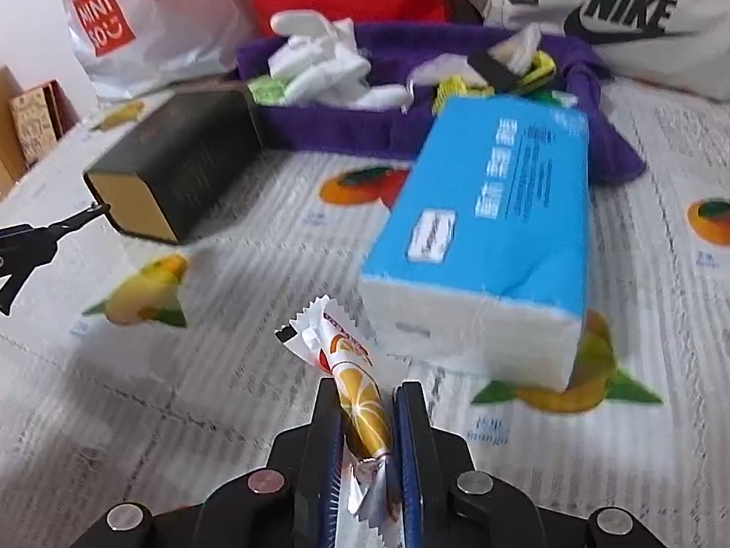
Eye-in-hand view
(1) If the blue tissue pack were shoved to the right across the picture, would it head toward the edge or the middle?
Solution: the edge
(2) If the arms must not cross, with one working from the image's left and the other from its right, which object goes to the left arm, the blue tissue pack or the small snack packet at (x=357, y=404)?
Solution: the small snack packet
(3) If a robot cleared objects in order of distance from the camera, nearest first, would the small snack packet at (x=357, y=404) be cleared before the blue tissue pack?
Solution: yes
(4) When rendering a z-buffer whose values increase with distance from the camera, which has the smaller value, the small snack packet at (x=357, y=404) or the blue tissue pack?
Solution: the small snack packet
